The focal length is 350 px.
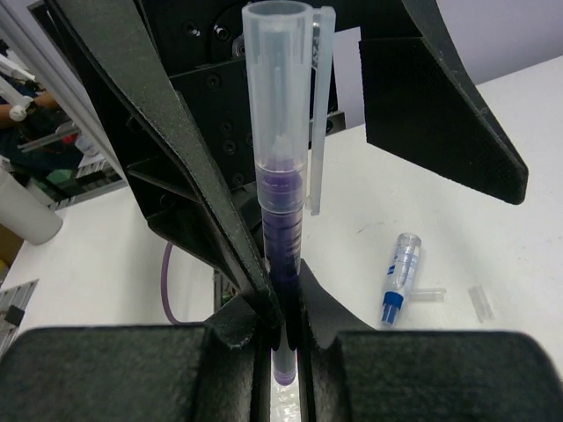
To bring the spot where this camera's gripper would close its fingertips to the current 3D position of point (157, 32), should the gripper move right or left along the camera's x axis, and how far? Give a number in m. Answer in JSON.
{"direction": "left", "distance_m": 0.046}

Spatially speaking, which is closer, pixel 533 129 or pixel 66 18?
pixel 66 18

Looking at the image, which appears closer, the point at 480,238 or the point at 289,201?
the point at 289,201

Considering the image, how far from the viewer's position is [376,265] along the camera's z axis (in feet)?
1.590

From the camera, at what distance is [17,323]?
61.6cm

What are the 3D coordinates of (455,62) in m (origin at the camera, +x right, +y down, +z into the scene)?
(0.055, -0.051, 0.113)

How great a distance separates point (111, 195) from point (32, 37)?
0.359m

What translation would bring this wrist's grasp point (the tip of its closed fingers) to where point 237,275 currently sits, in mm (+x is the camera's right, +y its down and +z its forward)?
(-14, -1, -49)

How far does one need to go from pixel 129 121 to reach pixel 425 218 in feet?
1.553

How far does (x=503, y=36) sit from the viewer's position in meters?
0.662

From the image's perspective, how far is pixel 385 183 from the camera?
580mm

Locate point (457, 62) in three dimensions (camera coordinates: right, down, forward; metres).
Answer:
(0.056, -0.051, 0.113)

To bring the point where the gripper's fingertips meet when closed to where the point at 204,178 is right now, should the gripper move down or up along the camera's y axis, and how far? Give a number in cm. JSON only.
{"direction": "up", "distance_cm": 2.8}

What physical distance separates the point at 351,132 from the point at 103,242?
0.552 meters

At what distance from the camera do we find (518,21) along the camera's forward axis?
2.115ft

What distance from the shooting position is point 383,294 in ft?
1.489

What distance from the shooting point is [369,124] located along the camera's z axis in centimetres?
15.9

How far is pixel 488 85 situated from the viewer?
2.180 ft

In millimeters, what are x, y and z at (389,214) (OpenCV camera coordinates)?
(157, -4, 537)

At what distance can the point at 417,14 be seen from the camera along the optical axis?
4.58 inches

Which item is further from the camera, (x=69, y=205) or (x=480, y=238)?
(x=69, y=205)

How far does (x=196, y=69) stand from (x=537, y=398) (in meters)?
0.134

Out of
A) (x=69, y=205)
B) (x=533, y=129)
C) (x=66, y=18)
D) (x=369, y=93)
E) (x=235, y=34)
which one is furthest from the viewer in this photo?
(x=69, y=205)

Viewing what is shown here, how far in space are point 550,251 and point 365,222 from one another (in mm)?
238

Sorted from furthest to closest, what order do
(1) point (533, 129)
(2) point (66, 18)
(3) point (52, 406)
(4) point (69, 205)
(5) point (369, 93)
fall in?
(4) point (69, 205)
(1) point (533, 129)
(5) point (369, 93)
(2) point (66, 18)
(3) point (52, 406)

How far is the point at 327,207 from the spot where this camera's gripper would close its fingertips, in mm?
442

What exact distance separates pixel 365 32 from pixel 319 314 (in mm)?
111
